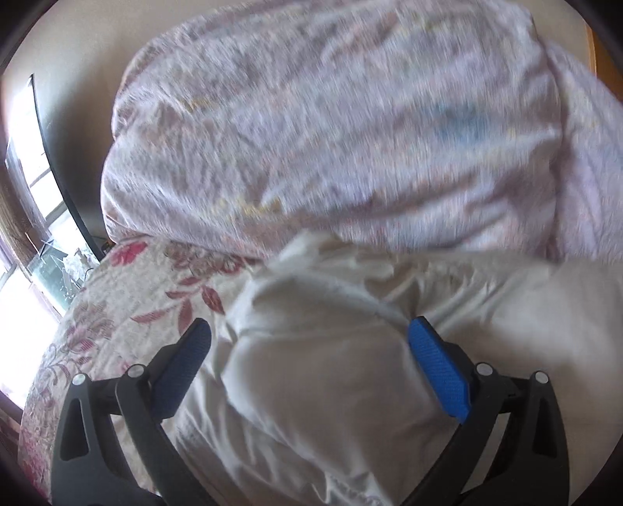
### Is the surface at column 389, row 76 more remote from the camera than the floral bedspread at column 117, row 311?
no

